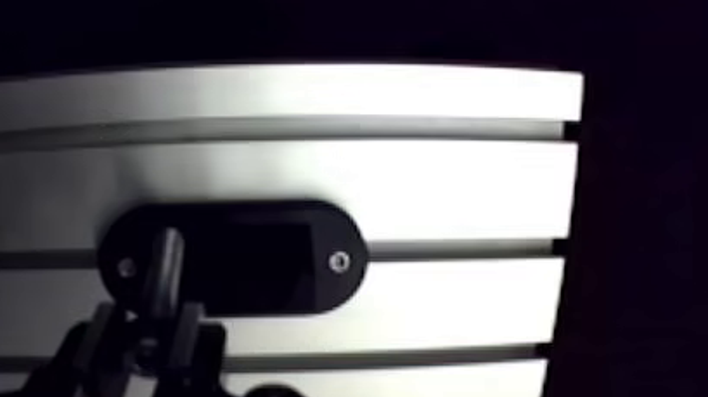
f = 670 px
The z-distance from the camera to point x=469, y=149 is 0.26 m.
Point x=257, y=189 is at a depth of 0.25 m.
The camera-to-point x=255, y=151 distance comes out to 0.25 m.
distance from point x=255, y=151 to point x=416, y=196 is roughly 0.06 m
